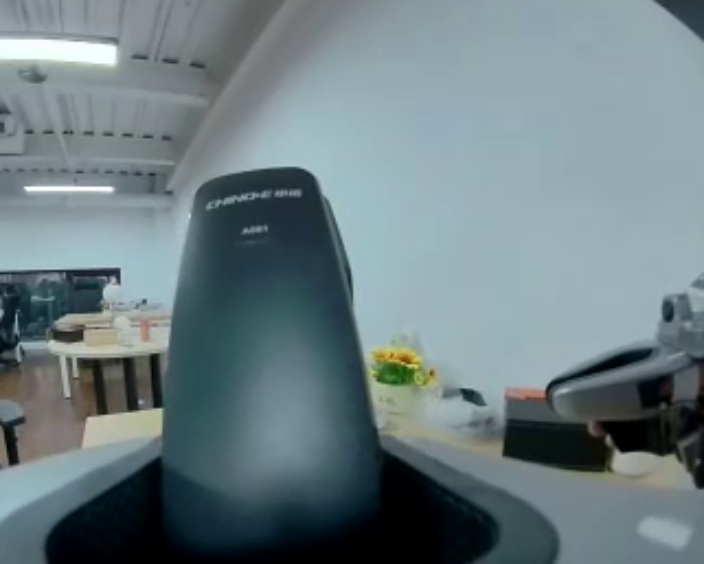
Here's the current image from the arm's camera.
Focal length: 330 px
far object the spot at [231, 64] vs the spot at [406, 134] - the spot at [231, 64]
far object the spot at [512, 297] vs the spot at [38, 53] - the spot at [38, 53]
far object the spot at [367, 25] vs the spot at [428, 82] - the spot at [367, 25]
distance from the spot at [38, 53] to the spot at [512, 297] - 2374 mm
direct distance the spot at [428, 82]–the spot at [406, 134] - 192 mm
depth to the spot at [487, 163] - 906 mm
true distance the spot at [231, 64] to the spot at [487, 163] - 2179 mm
